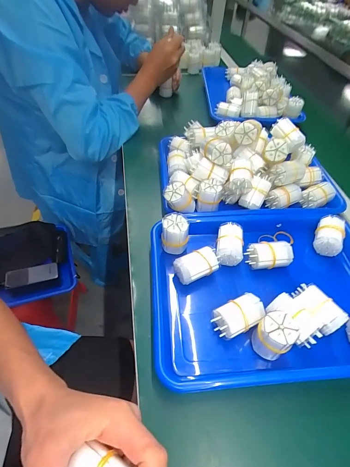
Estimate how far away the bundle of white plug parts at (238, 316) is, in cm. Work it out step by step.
Endpoints: (213, 329), (263, 304)
Actual size ≈ 7.2 cm
Size in the image = √((263 - 213)² + (329 - 304)²) = 56 px
Focal length ≈ 260 px
Distance from the camera = focal length · actual size / size in the image = 260 · 7.2 / 56 = 33.4 cm
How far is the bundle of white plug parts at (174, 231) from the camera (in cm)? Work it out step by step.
Endpoints: (176, 213), (173, 255)
Actual size ≈ 6.4 cm
Size in the image = √((176 - 173)² + (255 - 213)²) = 42 px
Distance from the camera = focal length · actual size / size in the image = 260 · 6.4 / 42 = 39.6 cm
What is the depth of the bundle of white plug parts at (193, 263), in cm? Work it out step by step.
Endpoints: (176, 274), (216, 255)
Actual size ≈ 6.4 cm
Size in the image = √((216 - 176)² + (274 - 255)²) = 44 px
Distance from the camera = focal length · actual size / size in the image = 260 · 6.4 / 44 = 37.8 cm
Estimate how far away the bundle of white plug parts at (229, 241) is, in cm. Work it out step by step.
Endpoints: (230, 222), (228, 266)
Actual size ≈ 6.9 cm
Size in the image = √((230 - 228)² + (266 - 222)²) = 44 px
Distance from the camera = focal length · actual size / size in the image = 260 · 6.9 / 44 = 40.8 cm
